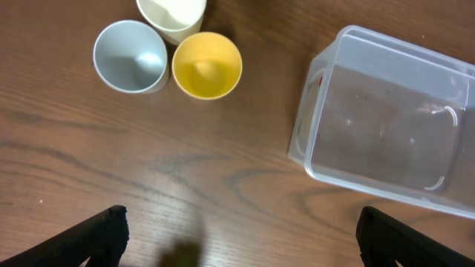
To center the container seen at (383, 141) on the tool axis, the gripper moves 23.4 cm right and 11.0 cm down.
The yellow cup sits 28.2 cm from the gripper's fingertips.
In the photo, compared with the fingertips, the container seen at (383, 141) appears higher.
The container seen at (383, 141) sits 37.7 cm from the gripper's fingertips.
